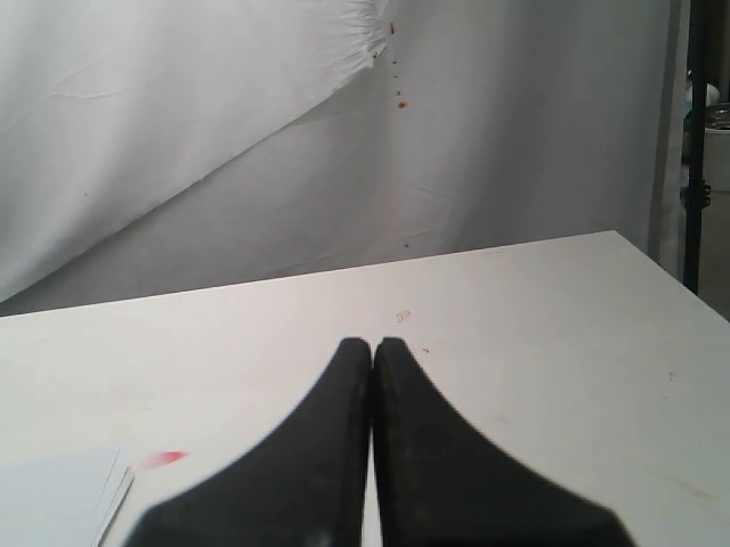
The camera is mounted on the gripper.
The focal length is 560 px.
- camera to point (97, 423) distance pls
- 47.3 centimeters
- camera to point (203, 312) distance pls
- 62.3 centimeters
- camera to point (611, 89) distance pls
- 88.5 centimeters
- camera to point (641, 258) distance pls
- 60.6 centimeters
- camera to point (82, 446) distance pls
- 44.9 centimeters
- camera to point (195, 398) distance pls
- 48.4 centimeters
